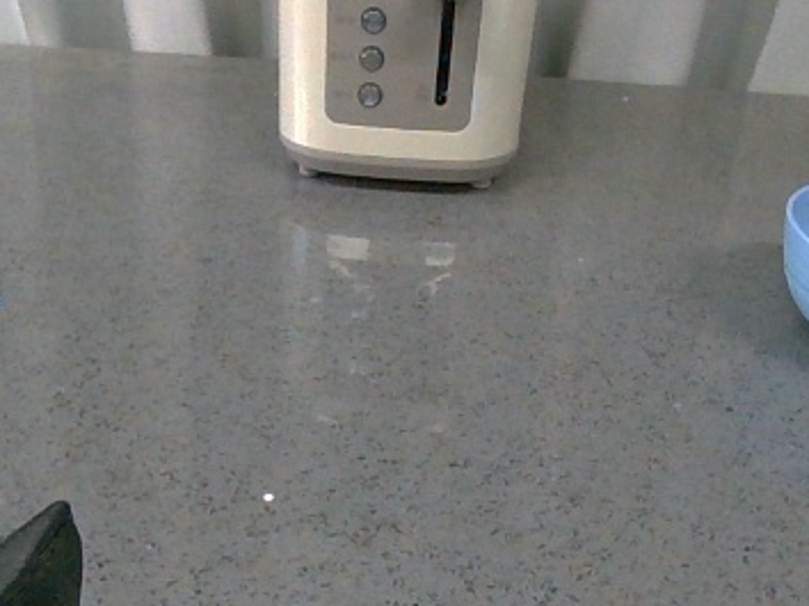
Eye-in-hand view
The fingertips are 15.0 centimetres off the table.
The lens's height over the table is 22.2 centimetres.
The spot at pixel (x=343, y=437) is 0.0 centimetres above the table.
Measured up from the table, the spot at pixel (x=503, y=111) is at 5.8 centimetres.
